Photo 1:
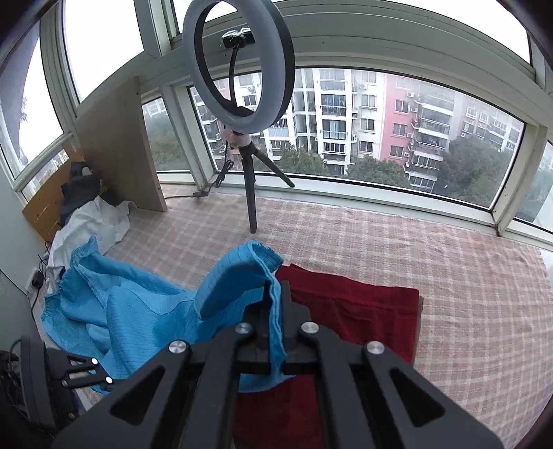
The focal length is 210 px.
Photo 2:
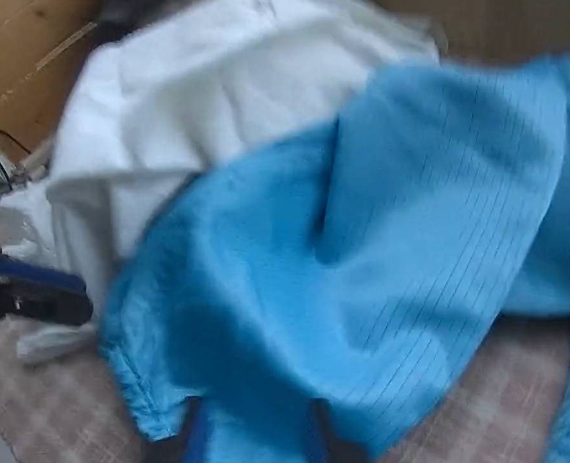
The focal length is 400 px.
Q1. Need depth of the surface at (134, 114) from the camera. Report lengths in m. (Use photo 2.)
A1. about 0.198 m

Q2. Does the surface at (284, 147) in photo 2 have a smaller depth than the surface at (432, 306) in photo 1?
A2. yes

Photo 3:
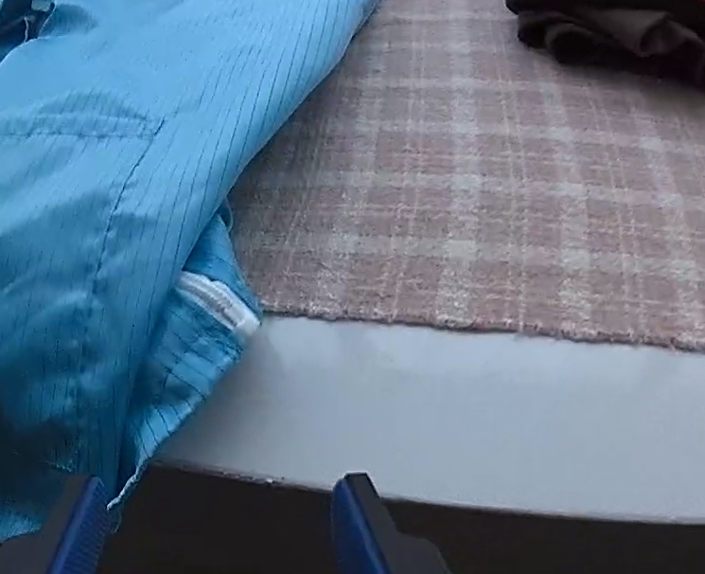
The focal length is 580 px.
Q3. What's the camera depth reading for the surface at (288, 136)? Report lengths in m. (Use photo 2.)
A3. about 0.203 m

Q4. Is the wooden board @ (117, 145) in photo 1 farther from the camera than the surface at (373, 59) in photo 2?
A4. yes

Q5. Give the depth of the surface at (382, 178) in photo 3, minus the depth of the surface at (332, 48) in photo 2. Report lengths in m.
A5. 0.039 m

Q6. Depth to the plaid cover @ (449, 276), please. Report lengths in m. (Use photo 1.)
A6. about 0.319 m

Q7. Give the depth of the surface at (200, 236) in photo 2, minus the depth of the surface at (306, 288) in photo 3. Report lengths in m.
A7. -0.070 m

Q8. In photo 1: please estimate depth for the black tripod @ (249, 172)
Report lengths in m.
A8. about 0.417 m

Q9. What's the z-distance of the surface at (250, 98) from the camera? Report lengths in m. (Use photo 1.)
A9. about 0.420 m

